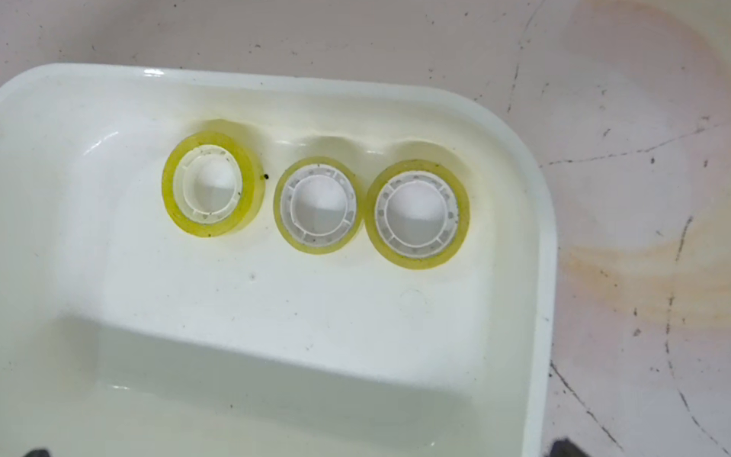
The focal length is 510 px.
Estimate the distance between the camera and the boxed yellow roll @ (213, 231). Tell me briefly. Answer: Roughly 24.0 centimeters.
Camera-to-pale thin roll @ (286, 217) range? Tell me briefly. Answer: Around 24.5 centimeters.
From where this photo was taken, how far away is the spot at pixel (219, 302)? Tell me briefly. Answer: 26.0 centimeters or so.
